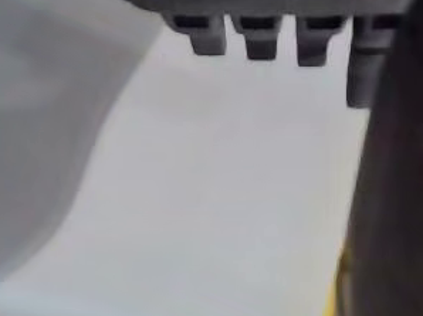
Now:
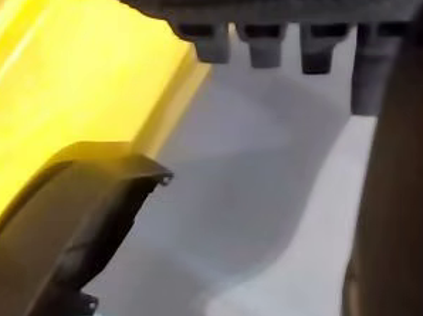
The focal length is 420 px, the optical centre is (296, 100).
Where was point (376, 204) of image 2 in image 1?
on the gripper
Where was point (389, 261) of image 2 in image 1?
on the gripper
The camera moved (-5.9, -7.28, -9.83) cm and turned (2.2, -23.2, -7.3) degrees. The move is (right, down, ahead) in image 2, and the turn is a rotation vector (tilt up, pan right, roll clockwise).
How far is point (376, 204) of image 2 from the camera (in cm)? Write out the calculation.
Same point in image 1: it moves with the camera, so can't triangulate
Depth by eye ~ 6.2 cm
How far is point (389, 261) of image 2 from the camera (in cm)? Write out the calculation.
Same point in image 1: it moves with the camera, so can't triangulate
Depth by eye ~ 5.9 cm
